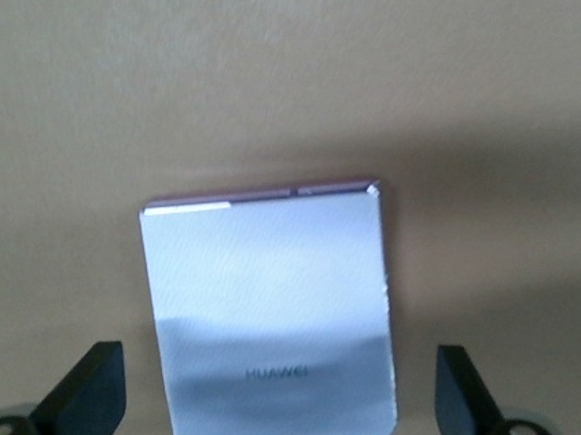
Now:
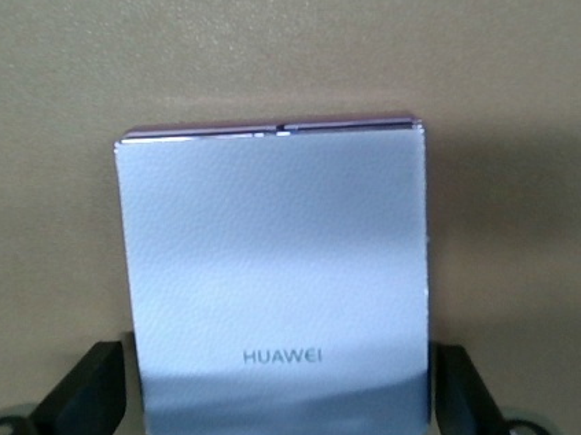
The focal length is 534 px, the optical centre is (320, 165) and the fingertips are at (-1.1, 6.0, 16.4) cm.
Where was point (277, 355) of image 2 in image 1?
[272, 372]
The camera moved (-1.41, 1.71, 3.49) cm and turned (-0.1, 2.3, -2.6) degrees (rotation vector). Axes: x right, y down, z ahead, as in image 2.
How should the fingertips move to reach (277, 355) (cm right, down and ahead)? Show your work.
Same point in image 1: (272, 372)
Lens distortion: small
Corrected for the turn = (272, 372) rotated by (0.1, -2.3, 2.6) degrees = (241, 369)
Shift in x = 241 − 277 = -36 px
Pixels from centre = 241 − 320 = -79 px
Depth = (focal length × move right − pixels from centre × move ahead) / shift = (534 × (-1.41) − (-79) × 3.49) / (-36) = (-752.94 − (-275.71)) / (-36) = -477.23 / (-36) = 13.3 cm
Right of the camera = (x − centre x) × depth / focal length = (277 − 320) × 13.3 / 534 = -1.1 cm
Down from the camera = (y − centre y) × depth / focal length = (355 − 165) × 13.3 / 534 = 4.7 cm
From the fingertips = (right, down, depth) − fingertips = (-1.1, 4.7, 13.3) − (-1.1, 6.0, 16.4) = (0.0, -1.3, -3.1) cm
Is that point where the fingertips would close? maybe
